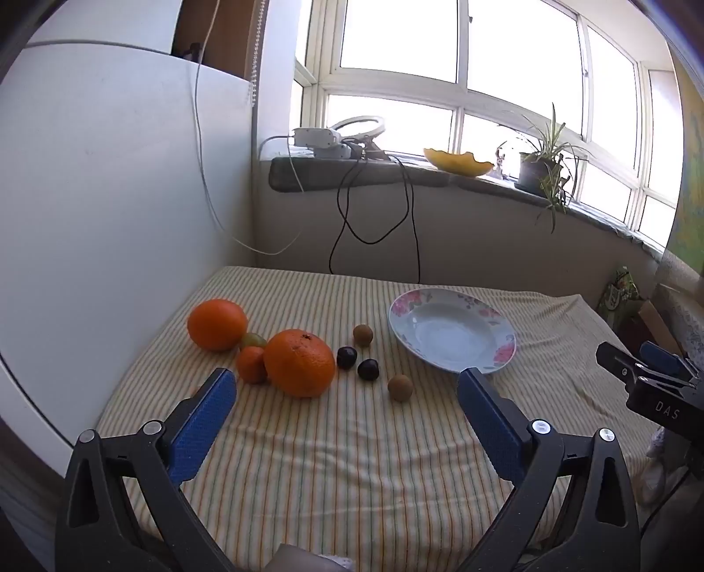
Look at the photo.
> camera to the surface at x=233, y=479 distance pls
Close to 166 mm.
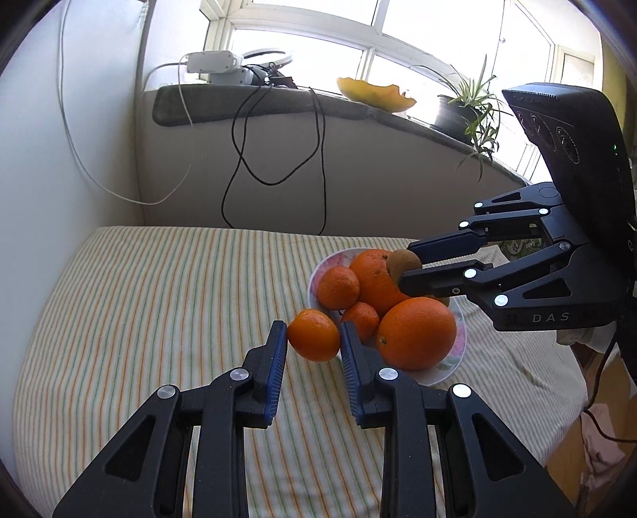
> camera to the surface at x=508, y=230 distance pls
Close to 118 mm.
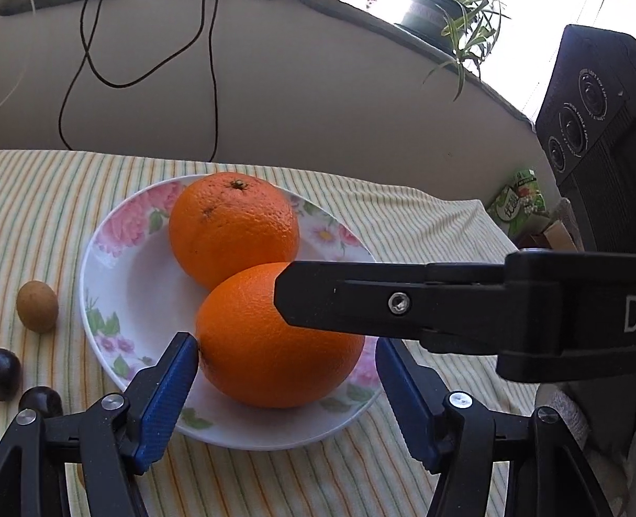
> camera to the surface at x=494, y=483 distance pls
Close to 157 mm.
